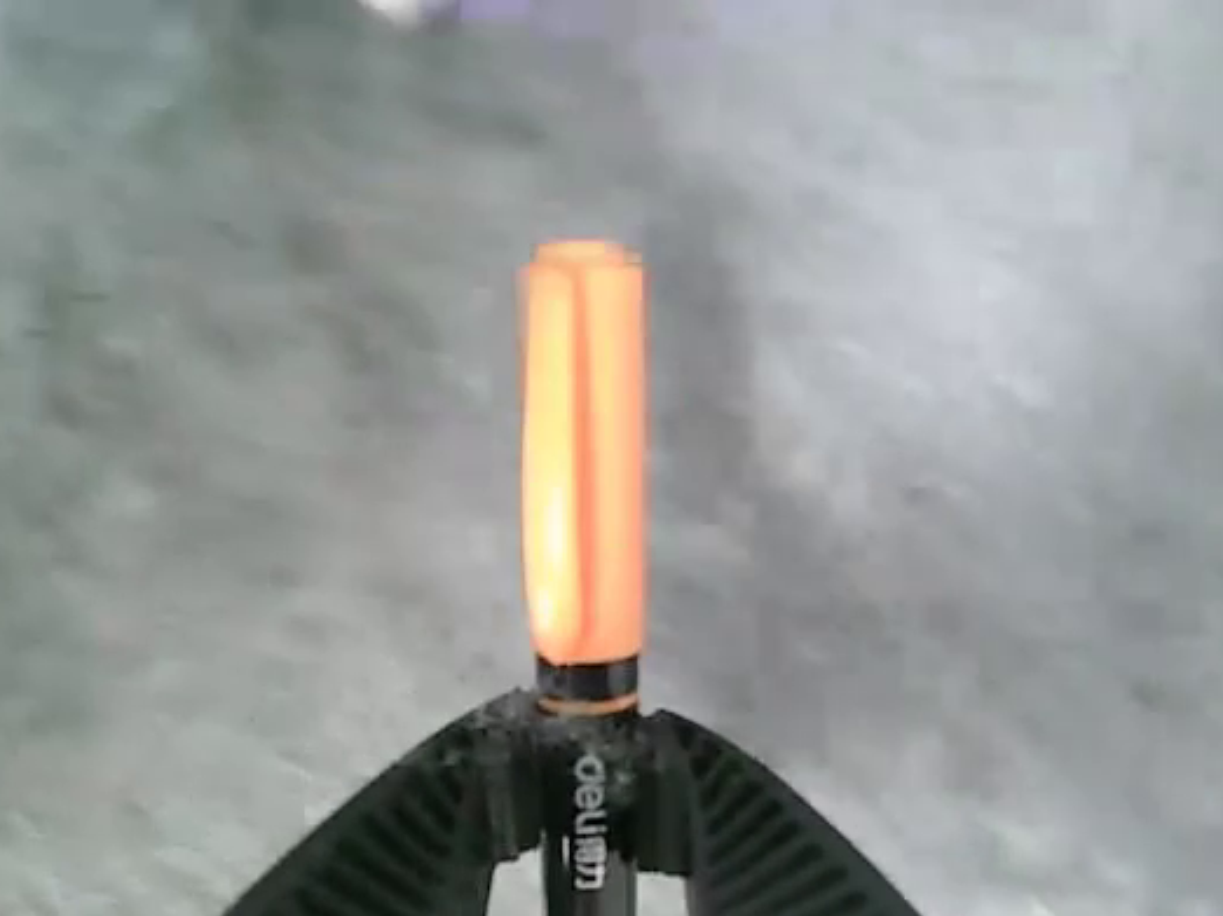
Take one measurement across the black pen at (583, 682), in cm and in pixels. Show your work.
True size ≈ 1.1 cm
Endpoints: (537, 682), (638, 682)
Size in the image = 638 − 537 = 101 px
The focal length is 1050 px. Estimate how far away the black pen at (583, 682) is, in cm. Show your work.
Distance from the camera = focal length × true size / size in the image = 1050 × 1.1 / 101 = 11.4 cm
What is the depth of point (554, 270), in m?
0.102
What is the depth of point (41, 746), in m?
0.149
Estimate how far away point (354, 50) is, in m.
0.121
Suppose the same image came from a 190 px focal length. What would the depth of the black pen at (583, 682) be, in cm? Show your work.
Distance from the camera = focal length × true size / size in the image = 190 × 1.1 / 101 = 2.1 cm
